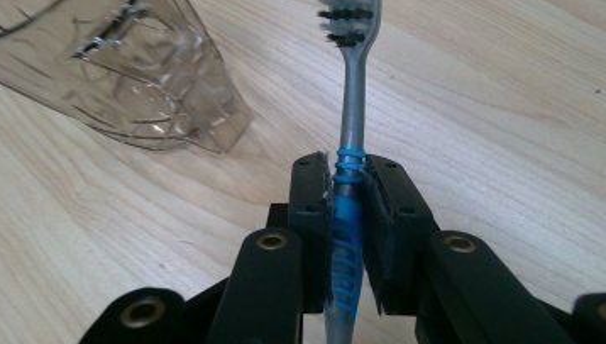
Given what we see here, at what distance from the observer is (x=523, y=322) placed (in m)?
0.052

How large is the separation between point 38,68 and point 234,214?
0.098 m

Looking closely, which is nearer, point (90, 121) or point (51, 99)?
point (51, 99)

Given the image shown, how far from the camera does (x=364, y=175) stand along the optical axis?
0.315 feet

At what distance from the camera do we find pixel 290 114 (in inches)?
7.48

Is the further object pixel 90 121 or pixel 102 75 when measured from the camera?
pixel 90 121

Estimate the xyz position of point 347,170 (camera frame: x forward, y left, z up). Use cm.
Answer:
(9.6, -1.2, 0.0)

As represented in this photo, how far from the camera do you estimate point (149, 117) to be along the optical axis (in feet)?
0.494

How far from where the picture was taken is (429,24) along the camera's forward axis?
192 mm

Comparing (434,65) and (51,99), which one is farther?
(434,65)

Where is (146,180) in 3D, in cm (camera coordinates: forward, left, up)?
(19.3, 8.1, -0.4)

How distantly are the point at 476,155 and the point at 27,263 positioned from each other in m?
0.230

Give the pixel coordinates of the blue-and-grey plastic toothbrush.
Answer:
[346, 129]

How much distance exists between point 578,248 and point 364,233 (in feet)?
0.385

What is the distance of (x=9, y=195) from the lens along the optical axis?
20.4 cm

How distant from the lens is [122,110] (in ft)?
0.467

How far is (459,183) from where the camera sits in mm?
167

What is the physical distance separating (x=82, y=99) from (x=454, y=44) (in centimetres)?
17.0
